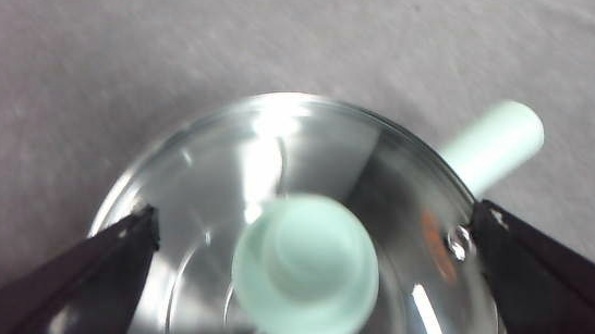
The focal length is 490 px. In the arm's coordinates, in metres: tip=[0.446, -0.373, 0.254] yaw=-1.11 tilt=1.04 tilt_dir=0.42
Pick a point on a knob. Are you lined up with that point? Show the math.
Knob: at (305, 274)
Spot straight below the gripper: (312, 262)
Gap right in the picture ~ -0.003 m
Gap up in the picture ~ -0.003 m
Picture right, in the arm's axes = (cos(yaw), sin(yaw)) = (cos(-1.11), sin(-1.11)) = (0.445, -0.896)
Picture up, in the arm's axes = (-sin(yaw), cos(yaw)) = (0.896, 0.445)
Move = gap right * picture right + gap up * picture up = -0.003 * (0.445, -0.896) + (-0.003) * (0.896, 0.445) = (-0.004, 0.001) m
Goal = tip + move = (0.446, -0.373) + (-0.004, 0.001) = (0.442, -0.372) m
Distance to move = sqrt((-0.004)**2 + 0.001**2) = 0.004 m
Lined up (within 0.02 m)? 0.004 < 0.02, so yes
